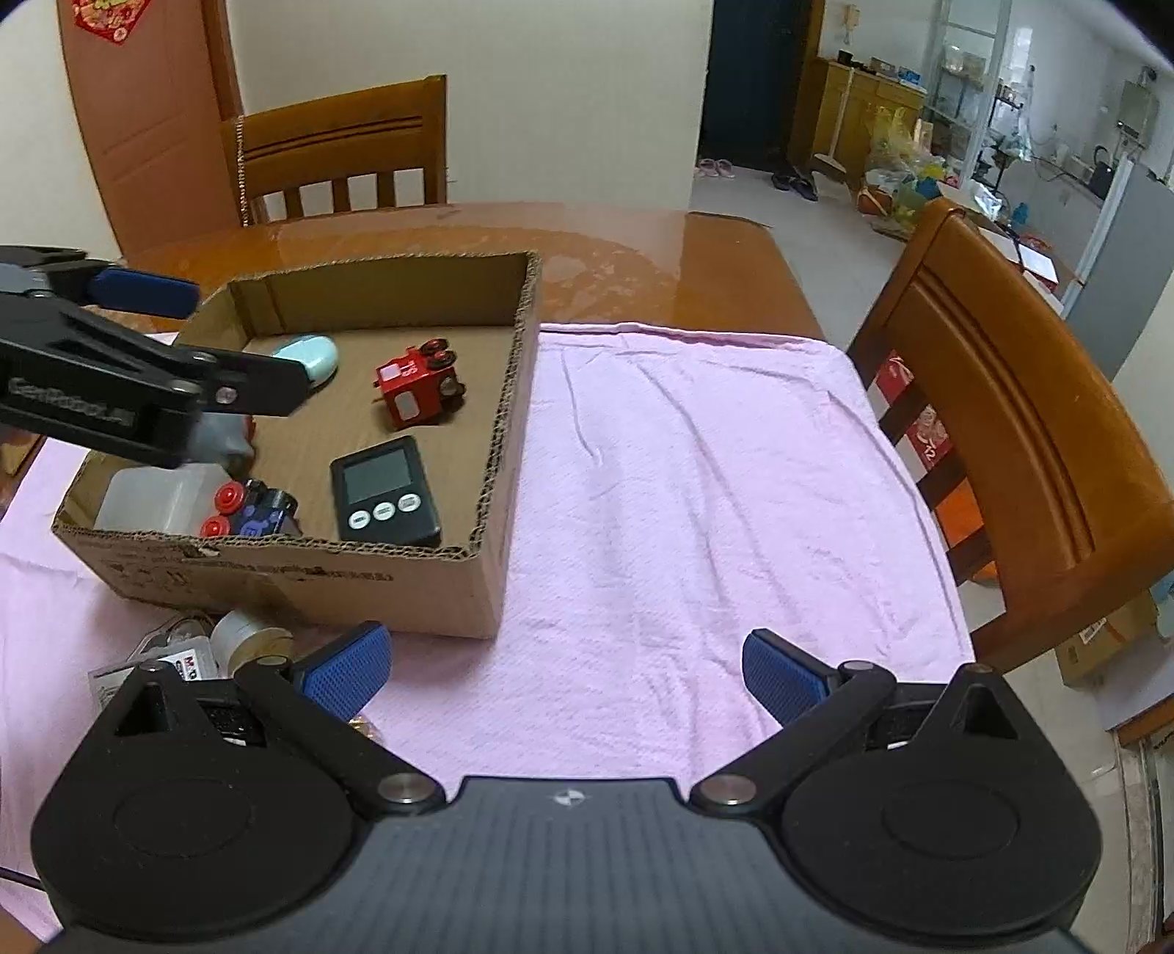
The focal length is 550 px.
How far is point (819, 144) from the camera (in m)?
2.698
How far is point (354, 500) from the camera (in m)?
0.273
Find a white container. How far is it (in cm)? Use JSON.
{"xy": [144, 498], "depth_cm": 23.3}
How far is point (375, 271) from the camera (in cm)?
35.1
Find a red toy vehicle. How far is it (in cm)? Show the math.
Position in the image: (422, 385)
Opposite edges: (383, 399), (454, 368)
Apparent size = √((454 - 383)² + (399 - 368)²) = 77 px
True size ≈ 4.5 cm
Depth = focal length · true size / apparent size = 550 · 4.5 / 77 = 32.1 cm
